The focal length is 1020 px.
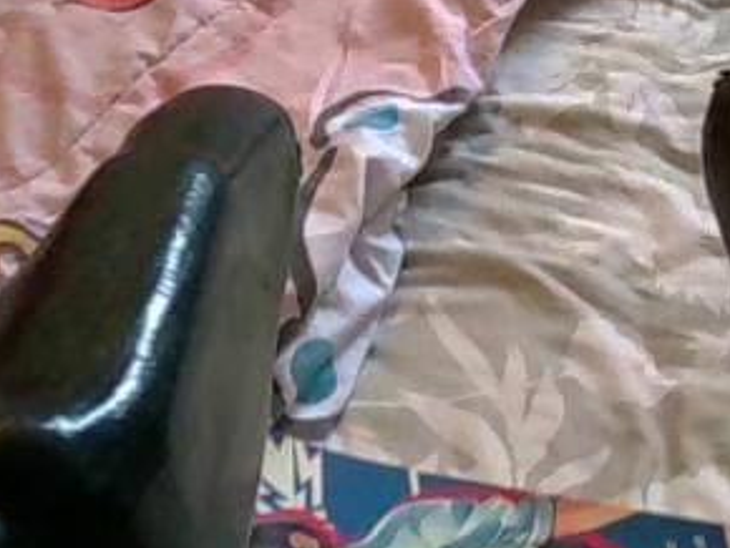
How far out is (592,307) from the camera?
45.0 cm

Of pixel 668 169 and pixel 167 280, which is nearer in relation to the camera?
pixel 167 280

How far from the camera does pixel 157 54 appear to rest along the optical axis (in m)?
0.531

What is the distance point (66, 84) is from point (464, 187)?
20.0 cm

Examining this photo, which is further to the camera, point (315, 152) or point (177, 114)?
point (315, 152)

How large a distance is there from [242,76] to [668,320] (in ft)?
0.807

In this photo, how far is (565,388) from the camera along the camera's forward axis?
0.420 meters

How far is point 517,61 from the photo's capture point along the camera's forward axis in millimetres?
573

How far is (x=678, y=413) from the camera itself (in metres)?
0.408

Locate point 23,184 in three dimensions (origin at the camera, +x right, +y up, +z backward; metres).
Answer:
(-0.153, 0.040, -0.479)

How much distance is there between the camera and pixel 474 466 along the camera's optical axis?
0.394 meters

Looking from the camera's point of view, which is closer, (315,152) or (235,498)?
(235,498)

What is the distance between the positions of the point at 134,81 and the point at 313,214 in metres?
0.142

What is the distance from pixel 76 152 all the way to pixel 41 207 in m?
0.036

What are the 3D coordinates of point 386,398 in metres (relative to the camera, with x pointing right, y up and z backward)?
(0.009, -0.051, -0.420)

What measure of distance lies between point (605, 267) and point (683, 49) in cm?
19.3

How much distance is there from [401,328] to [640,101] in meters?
0.211

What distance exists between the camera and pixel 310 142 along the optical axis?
0.482 m

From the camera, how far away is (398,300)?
18.00 inches

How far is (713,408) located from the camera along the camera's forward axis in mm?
409

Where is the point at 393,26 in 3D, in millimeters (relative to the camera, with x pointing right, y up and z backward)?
(15, 130, -534)
